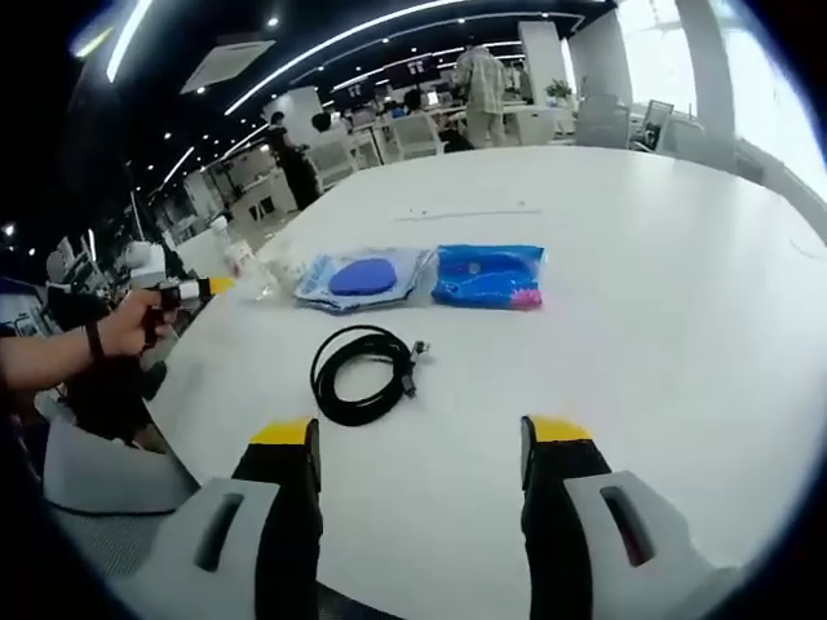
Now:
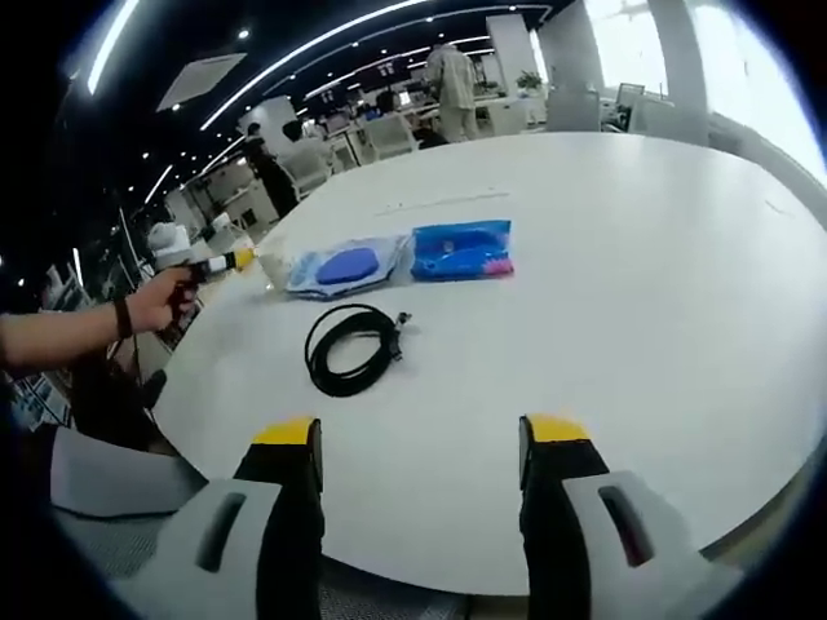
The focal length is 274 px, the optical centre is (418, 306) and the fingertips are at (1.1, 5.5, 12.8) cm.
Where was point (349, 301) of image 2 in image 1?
[362, 320]
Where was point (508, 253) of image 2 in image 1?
[538, 284]
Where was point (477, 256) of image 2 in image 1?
[504, 283]
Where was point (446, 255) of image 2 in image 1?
[471, 278]
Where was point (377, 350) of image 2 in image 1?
[389, 381]
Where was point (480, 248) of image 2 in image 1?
[507, 274]
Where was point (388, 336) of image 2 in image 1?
[401, 367]
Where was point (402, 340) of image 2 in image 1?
[417, 372]
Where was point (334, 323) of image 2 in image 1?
[344, 343]
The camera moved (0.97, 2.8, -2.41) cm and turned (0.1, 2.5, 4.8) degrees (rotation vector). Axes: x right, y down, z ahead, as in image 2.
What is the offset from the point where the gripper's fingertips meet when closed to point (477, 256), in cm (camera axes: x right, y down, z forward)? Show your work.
Match in image 1: (504, 283)
Lens distortion: small
Corrected for the turn = (504, 283) rotated by (-0.1, -2.5, -4.8) degrees = (489, 277)
Shift in y = 277 − 256 = 21 px
Pixels from centre = 277 − 306 = -29 px
Depth = (focal length × move down − pixels from centre × move ahead) ÷ shift = (274 × 2.8 − (-29) × (-2.41)) ÷ 21 = (767.2 − 69.89) ÷ 21 = 697.31 ÷ 21 = 33.2 cm
Right of the camera ≈ 7.3 cm
Down from the camera ≈ -6.2 cm
From the fingertips = (right, down, depth) − fingertips = (7.3, -6.2, 33.2) − (1.1, 5.5, 12.8) = (6.2, -11.7, 20.4) cm
Between the fingers? no
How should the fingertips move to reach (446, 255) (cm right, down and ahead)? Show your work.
Match in image 1: (471, 278)
Lens distortion: small
Corrected for the turn = (471, 278) rotated by (-0.1, -2.5, -4.8) degrees = (456, 275)
Shift in y = 275 − 255 = 20 px
Pixels from centre = 275 − 306 = -31 px
Depth = (focal length × move down − pixels from centre × move ahead) ÷ shift = (274 × 2.8 − (-31) × (-2.41)) ÷ 20 = (767.2 − 74.71) ÷ 20 = 692.49 ÷ 20 = 34.6 cm
Right of the camera ≈ 3.6 cm
Down from the camera ≈ -6.6 cm
From the fingertips = (right, down, depth) − fingertips = (3.6, -6.6, 34.6) − (1.1, 5.5, 12.8) = (2.5, -12.1, 21.8) cm
Between the fingers? no
